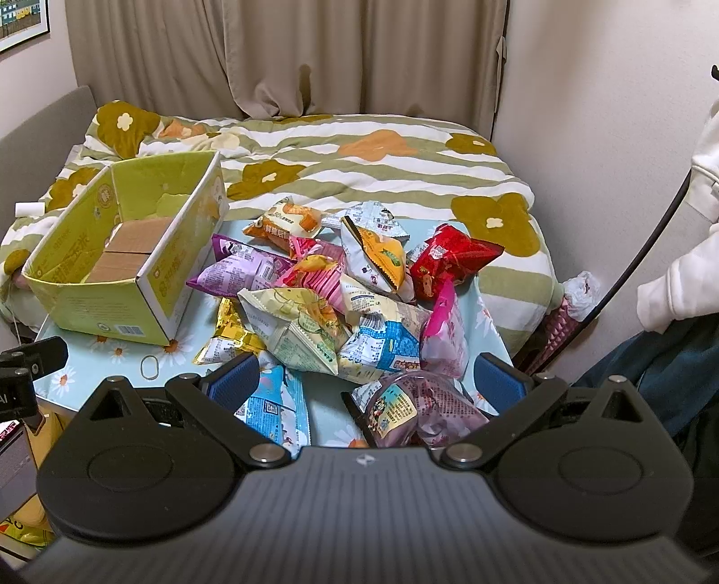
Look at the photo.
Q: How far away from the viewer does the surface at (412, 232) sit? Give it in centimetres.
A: 55.4
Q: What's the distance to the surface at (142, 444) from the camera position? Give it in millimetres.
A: 50
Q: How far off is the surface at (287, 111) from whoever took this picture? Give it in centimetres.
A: 138.8
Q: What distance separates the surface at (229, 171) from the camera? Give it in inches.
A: 41.2
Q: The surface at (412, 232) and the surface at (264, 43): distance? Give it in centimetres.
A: 124.2
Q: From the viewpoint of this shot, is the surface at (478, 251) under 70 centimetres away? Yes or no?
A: yes
